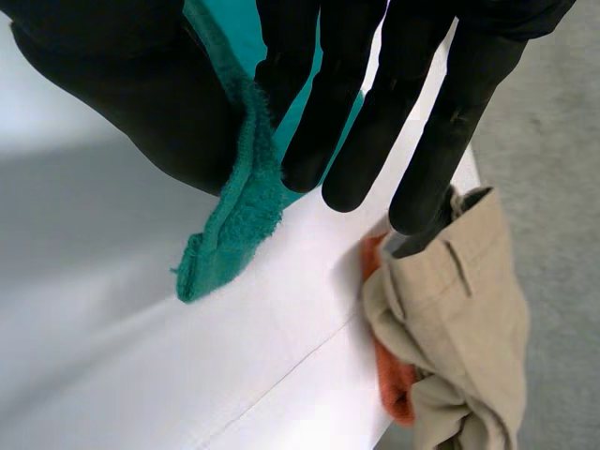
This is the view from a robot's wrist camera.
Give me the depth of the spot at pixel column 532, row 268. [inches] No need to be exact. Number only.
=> 26
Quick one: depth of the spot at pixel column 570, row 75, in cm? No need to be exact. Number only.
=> 55
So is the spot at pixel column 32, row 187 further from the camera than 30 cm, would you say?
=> no
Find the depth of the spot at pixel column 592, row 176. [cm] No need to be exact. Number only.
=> 57
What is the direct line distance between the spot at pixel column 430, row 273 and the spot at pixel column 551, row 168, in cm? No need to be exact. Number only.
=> 48
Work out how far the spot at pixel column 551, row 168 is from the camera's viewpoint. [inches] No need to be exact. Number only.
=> 24
